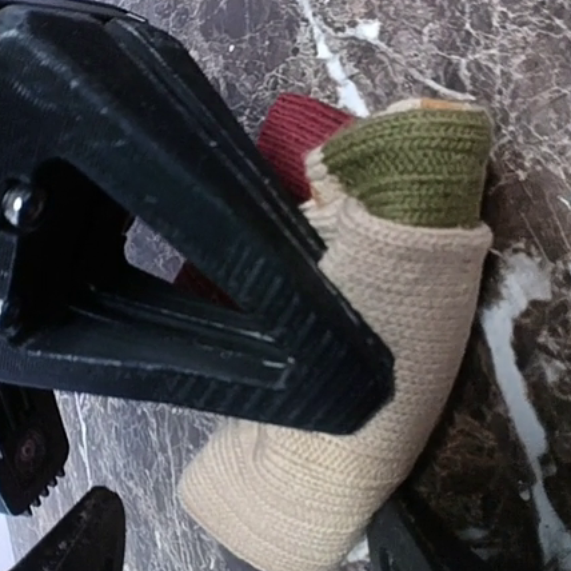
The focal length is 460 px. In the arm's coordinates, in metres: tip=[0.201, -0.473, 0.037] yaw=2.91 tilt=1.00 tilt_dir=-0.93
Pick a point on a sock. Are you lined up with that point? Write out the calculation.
Sock: at (287, 496)
Spot straight below the gripper: (246, 507)
Offset right in the picture ≈ 0.017 m
Offset up in the picture ≈ 0.008 m
Picture right, in the arm's axes = (cos(yaw), sin(yaw)) = (cos(2.91), sin(2.91)) = (-0.973, 0.230)
Picture up, in the arm's axes = (-sin(yaw), cos(yaw)) = (-0.230, -0.973)
Move = offset right × picture right + offset up × picture up = 0.017 × (-0.973, 0.230) + 0.008 × (-0.230, -0.973) = (-0.018, -0.004) m
Goal = tip + move = (0.201, -0.473) + (-0.018, -0.004) = (0.183, -0.477) m
Distance to move = √((-0.018)² + (-0.004)²) = 0.018 m
Lined up (within 0.02 m)? 0.018 < 0.02, so yes
